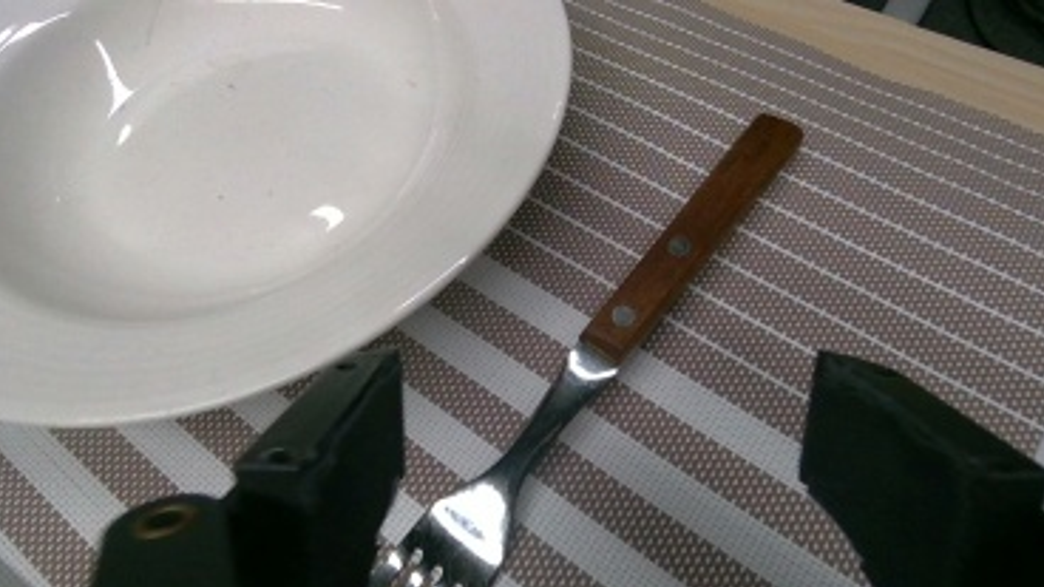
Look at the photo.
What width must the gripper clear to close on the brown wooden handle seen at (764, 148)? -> 1.4 cm
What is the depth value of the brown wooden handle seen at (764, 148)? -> 18.4 cm
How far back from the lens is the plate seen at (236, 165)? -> 19.9 cm
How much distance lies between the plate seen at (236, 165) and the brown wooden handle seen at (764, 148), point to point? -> 16.6 cm
